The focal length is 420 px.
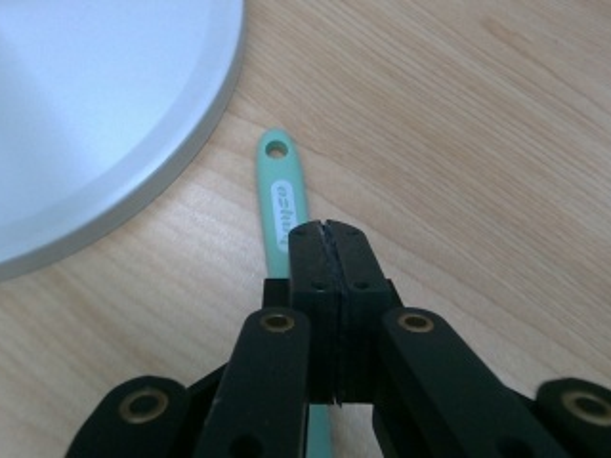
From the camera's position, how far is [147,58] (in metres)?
0.143

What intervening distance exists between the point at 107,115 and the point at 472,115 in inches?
5.09

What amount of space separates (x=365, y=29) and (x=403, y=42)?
1.6cm

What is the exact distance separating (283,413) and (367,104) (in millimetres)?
126

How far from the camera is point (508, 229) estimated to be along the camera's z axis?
5.58 inches

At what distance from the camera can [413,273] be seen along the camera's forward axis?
0.134m

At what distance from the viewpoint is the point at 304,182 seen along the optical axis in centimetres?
14.2

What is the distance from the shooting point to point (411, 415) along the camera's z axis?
0.060 meters

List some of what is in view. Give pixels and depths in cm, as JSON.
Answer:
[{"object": "teal flat handle", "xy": [281, 187], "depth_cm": 13.5}]

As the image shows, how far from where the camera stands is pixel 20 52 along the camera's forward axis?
140 mm

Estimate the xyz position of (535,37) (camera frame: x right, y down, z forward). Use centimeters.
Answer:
(9.2, -7.7, 17.0)

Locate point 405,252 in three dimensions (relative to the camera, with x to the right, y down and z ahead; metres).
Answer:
(0.032, 0.008, 0.136)

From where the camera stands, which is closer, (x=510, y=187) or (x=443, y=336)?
(x=443, y=336)

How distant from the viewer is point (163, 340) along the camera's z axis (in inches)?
4.78

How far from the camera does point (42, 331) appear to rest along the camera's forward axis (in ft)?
0.392

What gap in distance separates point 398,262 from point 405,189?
2.6 centimetres

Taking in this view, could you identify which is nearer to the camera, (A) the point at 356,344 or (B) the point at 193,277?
(A) the point at 356,344

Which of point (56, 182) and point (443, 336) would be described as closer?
point (443, 336)
